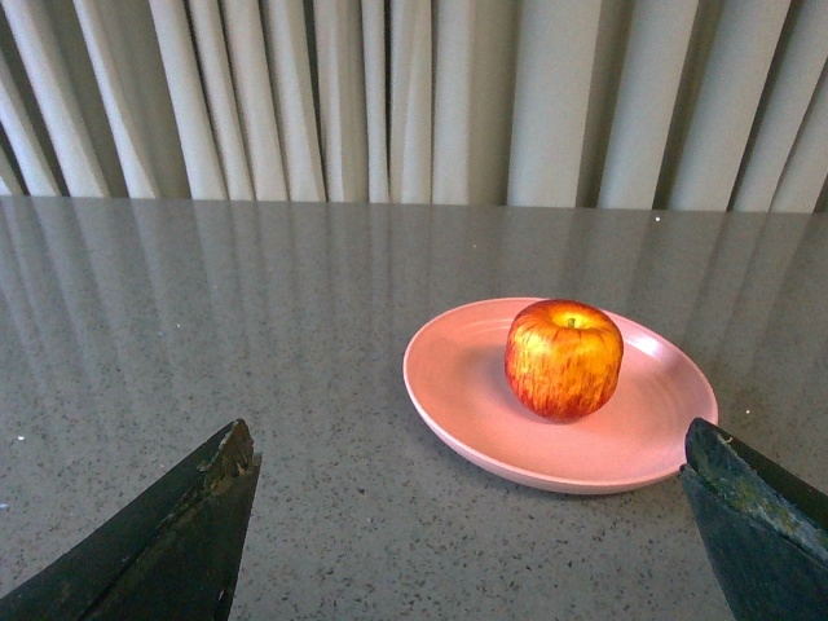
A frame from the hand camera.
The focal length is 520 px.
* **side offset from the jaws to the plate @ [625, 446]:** right: 11.7 cm
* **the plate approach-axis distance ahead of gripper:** 14.9 cm
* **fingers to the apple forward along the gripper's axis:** 16.8 cm
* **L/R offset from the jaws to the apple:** right: 7.7 cm
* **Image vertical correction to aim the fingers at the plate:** down
